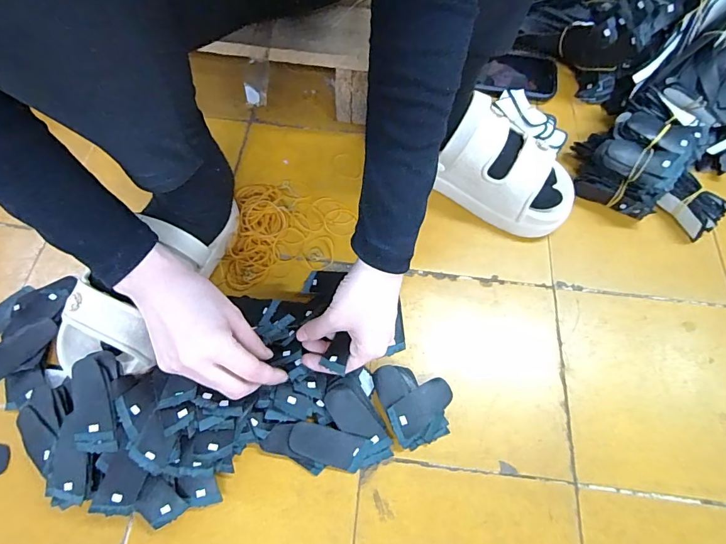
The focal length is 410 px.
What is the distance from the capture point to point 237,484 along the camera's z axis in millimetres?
375

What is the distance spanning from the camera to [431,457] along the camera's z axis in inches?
15.55

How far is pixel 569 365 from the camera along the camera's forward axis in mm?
441

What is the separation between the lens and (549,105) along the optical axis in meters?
0.602

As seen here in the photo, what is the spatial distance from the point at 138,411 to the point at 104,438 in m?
0.033

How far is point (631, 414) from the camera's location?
0.422m

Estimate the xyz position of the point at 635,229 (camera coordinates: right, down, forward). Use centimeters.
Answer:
(33.1, -5.2, 52.1)

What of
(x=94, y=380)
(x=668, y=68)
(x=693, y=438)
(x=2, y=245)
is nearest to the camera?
(x=94, y=380)

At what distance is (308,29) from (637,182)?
1.385ft

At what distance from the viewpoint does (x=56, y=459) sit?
35.1 centimetres

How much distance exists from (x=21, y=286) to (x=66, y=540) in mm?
274

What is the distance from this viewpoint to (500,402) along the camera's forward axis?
42.2 cm

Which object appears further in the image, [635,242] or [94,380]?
[635,242]

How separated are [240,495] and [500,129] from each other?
1.509ft

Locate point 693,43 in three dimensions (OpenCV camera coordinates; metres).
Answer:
(0.411, -0.286, 0.538)

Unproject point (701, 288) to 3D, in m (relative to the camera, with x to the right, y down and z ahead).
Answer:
(0.377, 0.018, 0.482)

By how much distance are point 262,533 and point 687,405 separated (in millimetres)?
429

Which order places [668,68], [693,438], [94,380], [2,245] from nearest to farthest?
[94,380] → [693,438] → [2,245] → [668,68]

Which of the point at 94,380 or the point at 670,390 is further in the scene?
the point at 670,390

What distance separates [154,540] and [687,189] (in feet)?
2.191

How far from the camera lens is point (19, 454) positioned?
374mm

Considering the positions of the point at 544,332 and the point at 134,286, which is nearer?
the point at 134,286

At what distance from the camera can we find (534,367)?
0.440m
